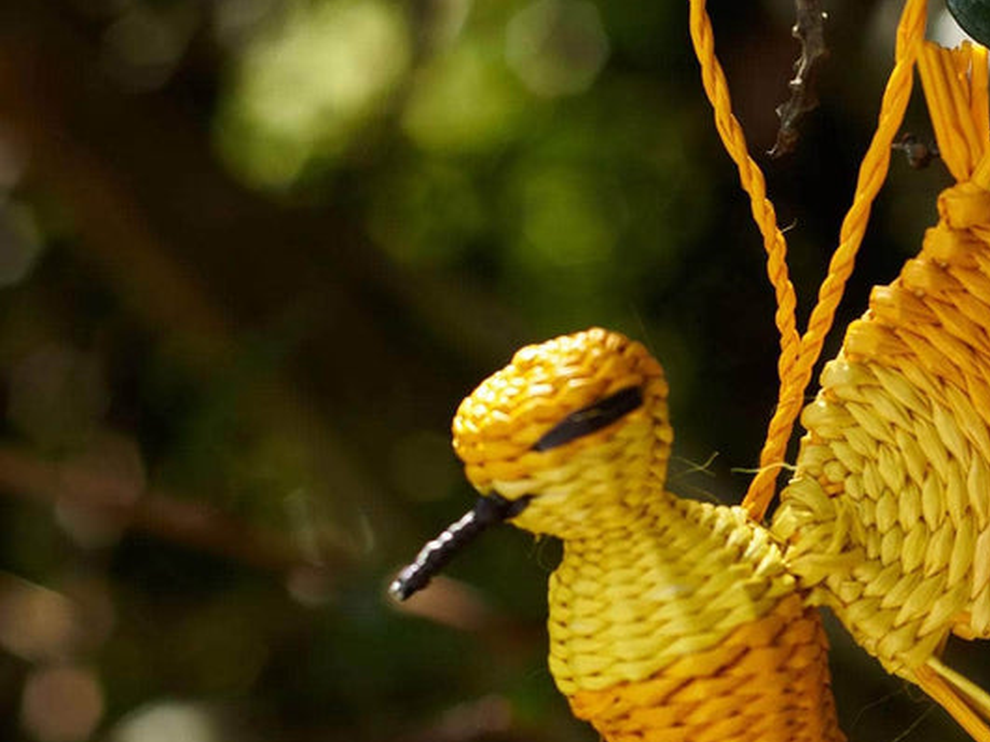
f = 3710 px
Q1. Is the camera more than 6 inches away from the fanned bird wing at (977, 420)?
A1. Yes.

Q2. Tell me the distance from the viewpoint to the braided yellow cord at (882, 127). In inches, please. Answer in a sentence.
A2. It's 13.9 inches away.

Q3. What is the direct line distance between the fanned bird wing at (977, 420) and the braided yellow cord at (882, 127)? In inches, please. Tell me briefly.
A3. 1.2 inches or so.

Q4. How far apart, point to point, are the woven hummingbird ornament at (897, 573) and pixel (677, 668)? In inches, please. Tell me briefly.
A4. Approximately 0.9 inches.

Q5. Compute the depth of the woven hummingbird ornament at (897, 573) in camera coordinates. In inches, please. Answer in a sentence.
A5. The camera is 14.1 inches from the woven hummingbird ornament at (897, 573).

